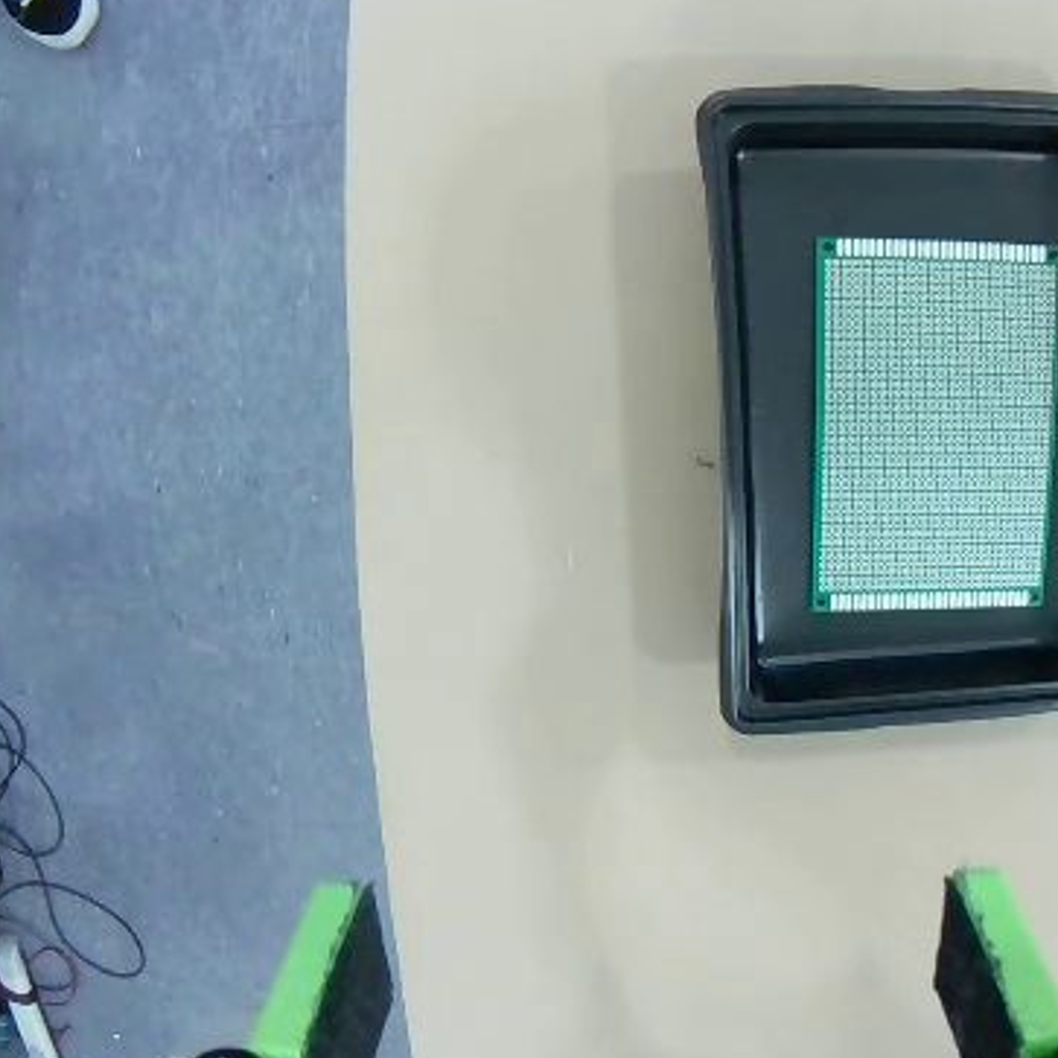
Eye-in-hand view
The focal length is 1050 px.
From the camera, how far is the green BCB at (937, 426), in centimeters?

Roughly 32.4 cm

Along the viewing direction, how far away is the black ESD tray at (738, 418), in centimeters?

Roughly 29.1 cm

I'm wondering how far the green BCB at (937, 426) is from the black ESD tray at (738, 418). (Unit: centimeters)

Roughly 7.4 cm

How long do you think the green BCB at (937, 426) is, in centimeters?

Roughly 11.9 cm

